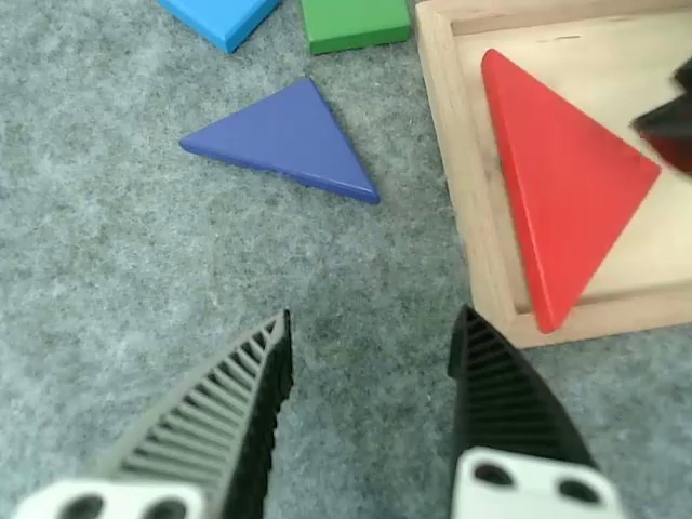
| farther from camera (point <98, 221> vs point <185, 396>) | Point <98, 221>. |
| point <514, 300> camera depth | 0.121 m. |
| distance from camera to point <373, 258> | 0.124 m. |
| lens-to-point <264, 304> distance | 0.121 m. |
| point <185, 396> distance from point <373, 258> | 0.059 m. |
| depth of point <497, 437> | 0.073 m. |
